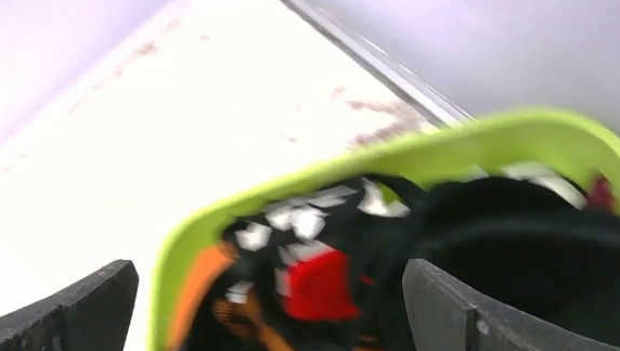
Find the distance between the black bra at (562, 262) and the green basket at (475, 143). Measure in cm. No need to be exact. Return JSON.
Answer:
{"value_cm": 12}
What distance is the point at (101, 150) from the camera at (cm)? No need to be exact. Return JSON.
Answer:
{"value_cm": 54}
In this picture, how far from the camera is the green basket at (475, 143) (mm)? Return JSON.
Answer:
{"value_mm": 352}
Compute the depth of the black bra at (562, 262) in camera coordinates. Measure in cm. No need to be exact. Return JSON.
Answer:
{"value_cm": 25}
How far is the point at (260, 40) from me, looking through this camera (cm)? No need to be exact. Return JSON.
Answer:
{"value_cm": 54}
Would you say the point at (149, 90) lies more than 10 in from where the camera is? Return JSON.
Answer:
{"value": true}
